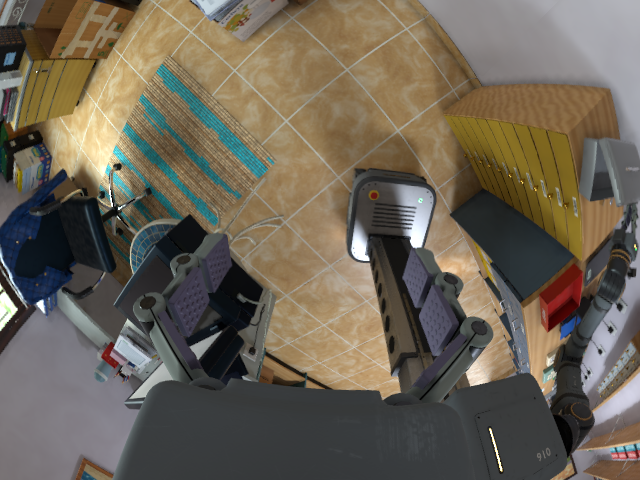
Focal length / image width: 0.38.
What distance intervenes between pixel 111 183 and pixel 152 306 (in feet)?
5.907

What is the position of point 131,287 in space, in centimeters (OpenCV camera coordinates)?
(-54.1, 13.6, 54.0)

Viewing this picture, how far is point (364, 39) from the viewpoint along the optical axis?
0.911 m

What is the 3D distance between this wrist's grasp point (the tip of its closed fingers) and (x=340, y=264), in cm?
144.1

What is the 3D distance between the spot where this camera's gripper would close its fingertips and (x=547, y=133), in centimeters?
73.0

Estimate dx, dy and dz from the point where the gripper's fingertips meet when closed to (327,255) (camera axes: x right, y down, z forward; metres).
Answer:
(0.049, 0.089, 1.397)

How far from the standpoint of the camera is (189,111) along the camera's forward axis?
110.5 cm

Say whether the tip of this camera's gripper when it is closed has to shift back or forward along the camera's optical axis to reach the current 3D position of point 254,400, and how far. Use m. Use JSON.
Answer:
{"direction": "back", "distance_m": 0.095}

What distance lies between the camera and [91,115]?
1.052m

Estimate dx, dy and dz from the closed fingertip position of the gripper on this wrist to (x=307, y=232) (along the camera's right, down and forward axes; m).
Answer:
(-0.074, -0.055, 1.323)

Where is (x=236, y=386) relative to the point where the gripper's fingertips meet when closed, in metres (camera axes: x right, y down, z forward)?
(-0.019, 0.026, -0.091)

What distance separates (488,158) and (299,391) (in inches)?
47.26

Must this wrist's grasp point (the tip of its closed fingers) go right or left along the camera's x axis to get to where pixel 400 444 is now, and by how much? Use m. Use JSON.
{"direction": "right", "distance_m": 0.017}

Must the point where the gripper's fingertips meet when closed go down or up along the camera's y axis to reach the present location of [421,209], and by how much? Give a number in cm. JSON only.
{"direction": "up", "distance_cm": 15.6}

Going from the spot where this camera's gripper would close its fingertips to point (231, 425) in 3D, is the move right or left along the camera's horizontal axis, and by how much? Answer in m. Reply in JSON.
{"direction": "left", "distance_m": 0.016}

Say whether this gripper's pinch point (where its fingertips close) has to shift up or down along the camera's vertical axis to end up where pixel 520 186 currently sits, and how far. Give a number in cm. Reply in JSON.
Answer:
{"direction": "up", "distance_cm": 22.7}

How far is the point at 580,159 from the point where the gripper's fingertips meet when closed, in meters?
0.743

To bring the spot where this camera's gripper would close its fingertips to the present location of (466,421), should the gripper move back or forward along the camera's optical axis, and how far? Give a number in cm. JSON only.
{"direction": "forward", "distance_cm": 10.8}

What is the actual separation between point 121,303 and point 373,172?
1172mm

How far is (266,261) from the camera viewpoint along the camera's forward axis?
1.582 meters
